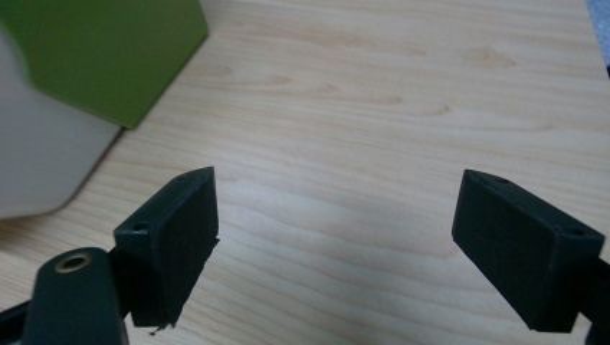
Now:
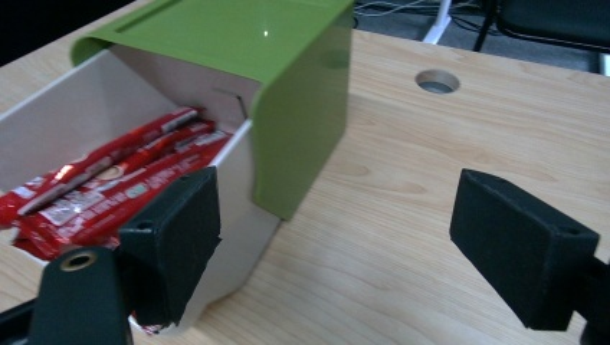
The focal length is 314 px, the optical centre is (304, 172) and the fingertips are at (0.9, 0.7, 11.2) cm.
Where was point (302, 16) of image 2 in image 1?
out of view
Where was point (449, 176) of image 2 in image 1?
[318, 63]
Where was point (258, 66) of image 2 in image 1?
out of view
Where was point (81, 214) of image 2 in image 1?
out of view
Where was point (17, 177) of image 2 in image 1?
out of view
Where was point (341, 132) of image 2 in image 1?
[204, 36]
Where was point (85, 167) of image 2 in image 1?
out of view
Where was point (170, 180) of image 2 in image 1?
out of view
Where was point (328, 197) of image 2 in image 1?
[180, 100]
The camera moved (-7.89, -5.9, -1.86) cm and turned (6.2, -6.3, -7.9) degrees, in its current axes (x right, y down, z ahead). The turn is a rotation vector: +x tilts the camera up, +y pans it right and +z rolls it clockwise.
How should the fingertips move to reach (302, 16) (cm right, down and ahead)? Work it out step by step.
In image 1: out of view, so can't triangulate
Depth by eye ≈ 20.9 cm
Right of the camera = (x − centre x) × depth ÷ focal length = (302 − 304) × 20.9 ÷ 314 = -0.1 cm
Down from the camera = (y − centre y) × depth ÷ focal length = (16 − 172) × 20.9 ÷ 314 = -10.4 cm
From the fingertips = (right, down, depth) − fingertips = (-0.1, -10.4, 20.9) − (0.9, 0.7, 11.2) = (-1.0, -11.1, 9.7) cm
Between the fingers? no
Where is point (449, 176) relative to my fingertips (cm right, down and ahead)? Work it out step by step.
In image 1: (318, 63)
Lens distortion: small
Without the rotation = (318, 63) rotated by (-6.2, 6.3, 7.9) degrees = (364, 104)
Disparity in x = 364 − 449 = -85 px
Pixels from centre = 364 − 304 = 60 px
Depth = (focal length × move right − pixels from centre × move ahead) ÷ disparity = (314 × (-7.89) − 60 × (-1.86)) ÷ (-85) = (-2477.46 − (-111.6)) ÷ (-85) = -2365.86 ÷ (-85) = 27.8 cm
Right of the camera = (x − centre x) × depth ÷ focal length = (449 − 304) × 27.8 ÷ 314 = 12.8 cm
Down from the camera = (y − centre y) × depth ÷ focal length = (176 − 172) × 27.8 ÷ 314 = 0.4 cm
From the fingertips = (right, down, depth) − fingertips = (12.8, 0.4, 27.8) − (0.9, 0.7, 11.2) = (11.9, -0.3, 16.6) cm
Between the fingers? no
